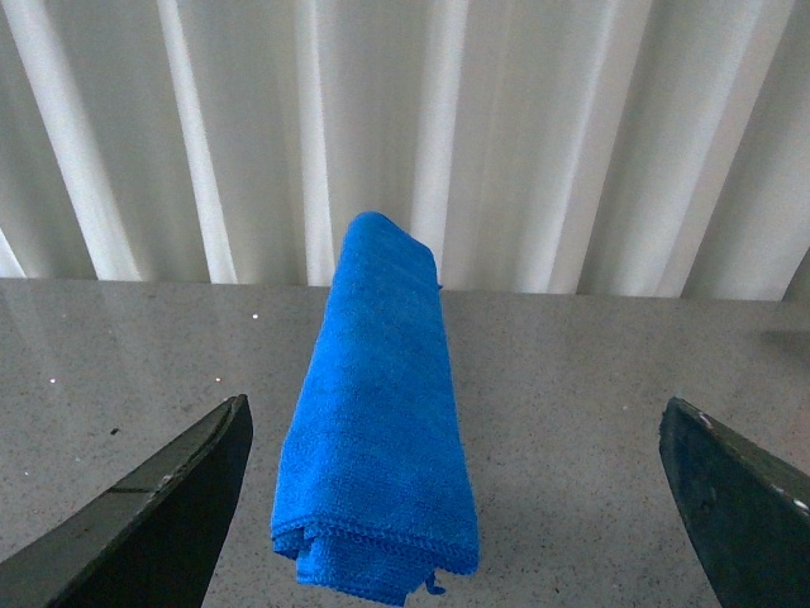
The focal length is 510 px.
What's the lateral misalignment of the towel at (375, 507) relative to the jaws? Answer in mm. left 23 millimeters
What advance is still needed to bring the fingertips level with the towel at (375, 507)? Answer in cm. 8.3 centimeters
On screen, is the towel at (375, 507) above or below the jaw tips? below
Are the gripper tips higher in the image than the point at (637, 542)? yes
